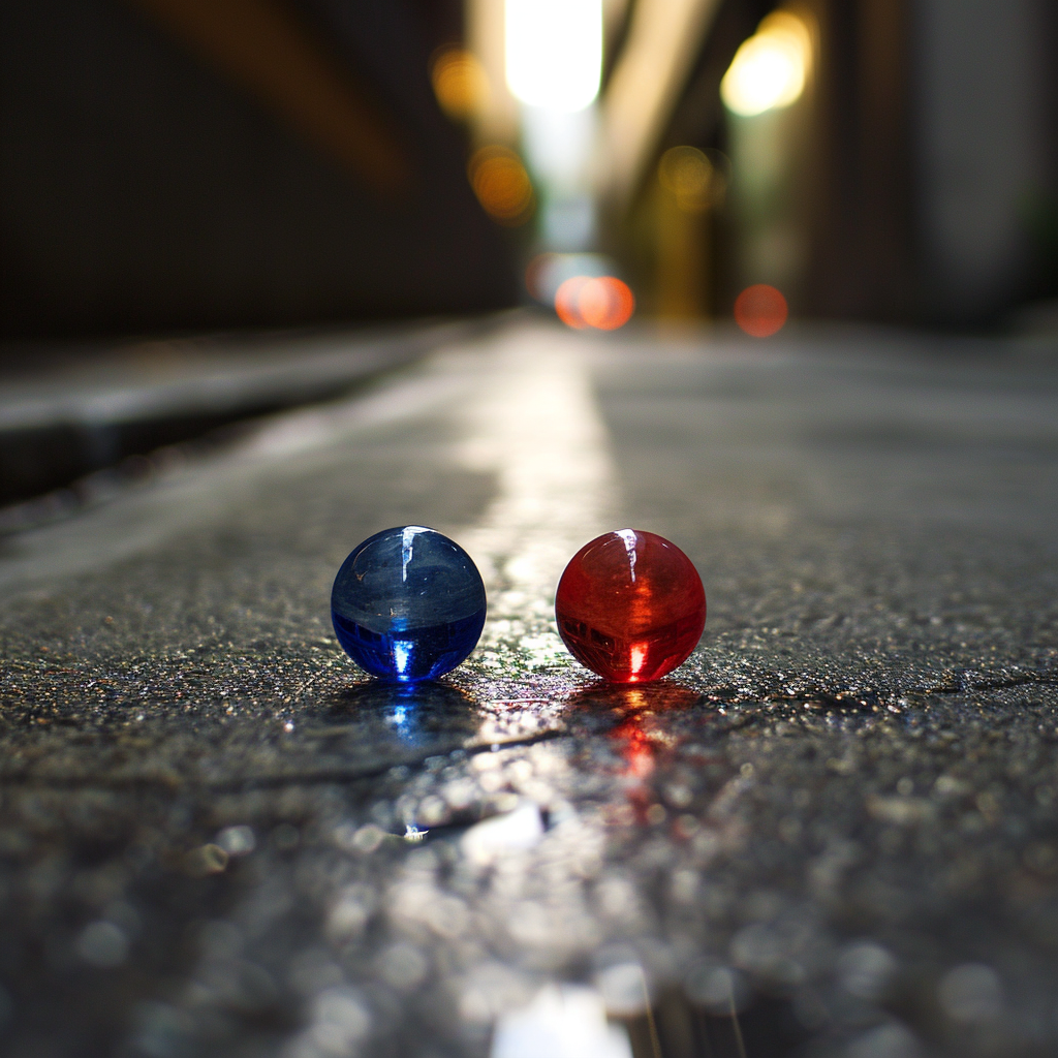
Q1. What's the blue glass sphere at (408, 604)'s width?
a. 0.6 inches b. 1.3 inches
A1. a

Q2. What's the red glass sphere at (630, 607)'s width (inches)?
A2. 0.6 inches

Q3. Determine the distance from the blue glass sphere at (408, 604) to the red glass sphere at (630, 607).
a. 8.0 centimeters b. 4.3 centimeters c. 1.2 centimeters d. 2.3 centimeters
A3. d

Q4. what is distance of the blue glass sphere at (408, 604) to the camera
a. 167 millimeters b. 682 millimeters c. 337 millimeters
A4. a

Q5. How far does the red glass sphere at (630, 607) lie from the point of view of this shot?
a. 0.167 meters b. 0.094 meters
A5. a

